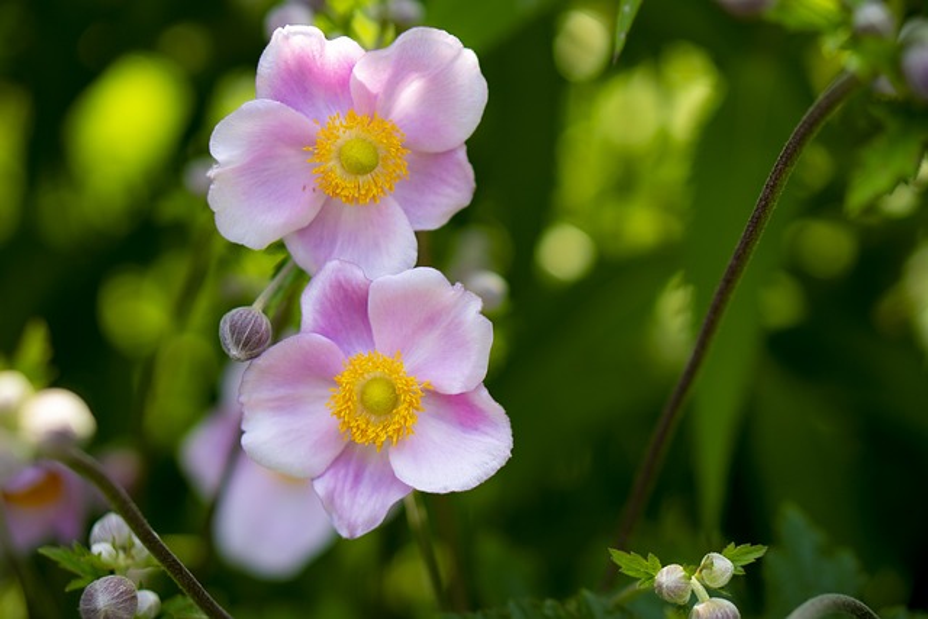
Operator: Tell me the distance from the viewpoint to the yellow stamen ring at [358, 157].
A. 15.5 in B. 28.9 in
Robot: A
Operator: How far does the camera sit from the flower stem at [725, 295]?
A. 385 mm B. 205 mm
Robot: A
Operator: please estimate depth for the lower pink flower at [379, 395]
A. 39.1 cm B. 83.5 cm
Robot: A
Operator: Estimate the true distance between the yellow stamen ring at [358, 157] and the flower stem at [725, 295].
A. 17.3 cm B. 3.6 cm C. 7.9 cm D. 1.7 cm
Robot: C
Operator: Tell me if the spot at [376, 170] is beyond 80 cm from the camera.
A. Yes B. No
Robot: B
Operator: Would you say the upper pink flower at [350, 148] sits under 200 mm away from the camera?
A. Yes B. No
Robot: B
